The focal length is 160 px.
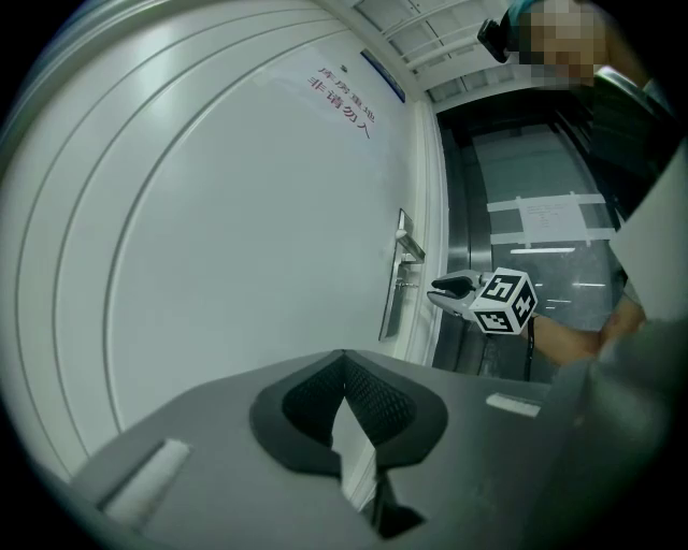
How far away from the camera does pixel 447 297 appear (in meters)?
0.287

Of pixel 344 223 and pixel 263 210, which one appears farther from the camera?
pixel 344 223

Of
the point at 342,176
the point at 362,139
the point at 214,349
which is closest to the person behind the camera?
the point at 214,349

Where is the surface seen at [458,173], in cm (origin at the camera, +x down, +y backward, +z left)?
(-52.0, -65.6, -60.6)

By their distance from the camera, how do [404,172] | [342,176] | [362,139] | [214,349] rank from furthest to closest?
1. [404,172]
2. [362,139]
3. [342,176]
4. [214,349]

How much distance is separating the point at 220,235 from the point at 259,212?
5.3 centimetres

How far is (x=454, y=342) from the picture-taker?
52.0cm

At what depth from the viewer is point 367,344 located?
31.4 cm

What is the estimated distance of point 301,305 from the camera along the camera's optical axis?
217 millimetres

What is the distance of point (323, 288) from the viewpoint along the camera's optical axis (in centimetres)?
24.1

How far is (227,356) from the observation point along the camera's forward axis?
0.151m

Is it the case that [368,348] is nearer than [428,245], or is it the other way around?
[368,348]

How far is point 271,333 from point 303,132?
29.9 cm

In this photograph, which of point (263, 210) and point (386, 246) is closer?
point (263, 210)

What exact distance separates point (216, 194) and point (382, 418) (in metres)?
0.237

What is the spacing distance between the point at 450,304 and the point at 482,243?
59.9cm

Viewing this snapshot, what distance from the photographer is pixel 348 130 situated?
0.872ft

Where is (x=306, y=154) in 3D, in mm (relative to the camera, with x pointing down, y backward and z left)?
(-181, -211, 53)

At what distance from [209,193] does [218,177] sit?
0.022 metres

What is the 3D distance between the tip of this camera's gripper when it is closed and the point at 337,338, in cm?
16.2

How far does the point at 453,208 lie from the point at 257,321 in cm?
86.2

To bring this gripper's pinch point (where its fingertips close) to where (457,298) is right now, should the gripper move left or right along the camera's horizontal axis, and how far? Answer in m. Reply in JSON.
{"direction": "right", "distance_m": 0.215}

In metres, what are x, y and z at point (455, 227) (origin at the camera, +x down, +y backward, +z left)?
(-0.206, -0.627, -0.509)

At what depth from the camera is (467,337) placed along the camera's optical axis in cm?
57.1

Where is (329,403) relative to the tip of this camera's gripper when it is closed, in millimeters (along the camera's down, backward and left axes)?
(28, 25, 16)

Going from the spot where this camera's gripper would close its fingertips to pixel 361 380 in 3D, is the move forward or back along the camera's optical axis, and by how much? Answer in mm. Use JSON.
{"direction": "back", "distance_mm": 28}

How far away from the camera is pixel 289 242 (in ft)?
0.666
